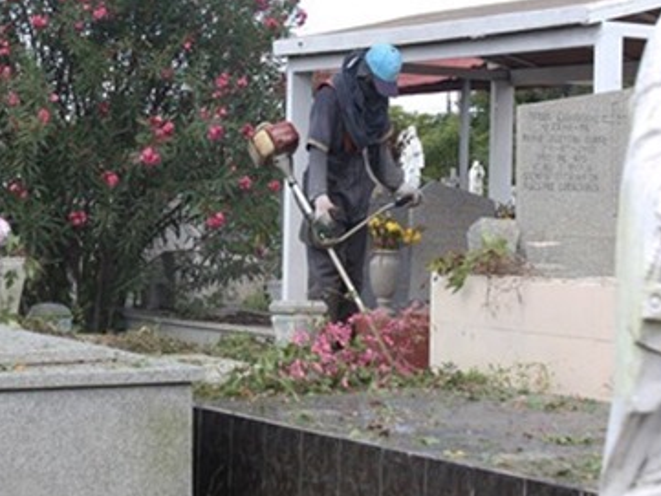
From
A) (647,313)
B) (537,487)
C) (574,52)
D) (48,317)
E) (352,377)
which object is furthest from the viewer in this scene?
(574,52)

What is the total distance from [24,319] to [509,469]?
23.9ft

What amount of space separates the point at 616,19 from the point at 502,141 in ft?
18.3

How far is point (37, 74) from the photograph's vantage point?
15715 millimetres

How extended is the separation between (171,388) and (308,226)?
305cm

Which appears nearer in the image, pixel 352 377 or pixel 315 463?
pixel 315 463

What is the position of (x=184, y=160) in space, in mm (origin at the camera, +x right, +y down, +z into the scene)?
(-1282, -769, 16214)

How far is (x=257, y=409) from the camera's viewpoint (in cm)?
738

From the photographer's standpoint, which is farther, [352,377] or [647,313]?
[352,377]

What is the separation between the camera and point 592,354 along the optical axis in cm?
901

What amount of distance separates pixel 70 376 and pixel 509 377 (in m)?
3.21

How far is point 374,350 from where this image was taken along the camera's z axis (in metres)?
9.10

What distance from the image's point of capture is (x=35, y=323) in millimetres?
12139

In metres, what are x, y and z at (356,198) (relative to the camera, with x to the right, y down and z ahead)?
(0.14, -0.27, 10.25)

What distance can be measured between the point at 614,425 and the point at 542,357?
15.8ft

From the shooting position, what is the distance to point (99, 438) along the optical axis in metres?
6.78

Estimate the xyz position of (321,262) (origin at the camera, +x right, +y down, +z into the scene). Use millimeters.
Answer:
(-50, 79, 10031)

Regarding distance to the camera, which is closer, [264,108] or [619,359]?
[619,359]

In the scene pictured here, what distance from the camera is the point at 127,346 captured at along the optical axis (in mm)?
11582

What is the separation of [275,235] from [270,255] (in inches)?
17.7

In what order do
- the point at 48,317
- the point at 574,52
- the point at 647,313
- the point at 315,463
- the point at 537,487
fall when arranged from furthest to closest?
the point at 574,52 > the point at 48,317 > the point at 315,463 > the point at 537,487 > the point at 647,313

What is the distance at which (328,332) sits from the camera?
8996 mm

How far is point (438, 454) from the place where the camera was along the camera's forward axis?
6.10 m
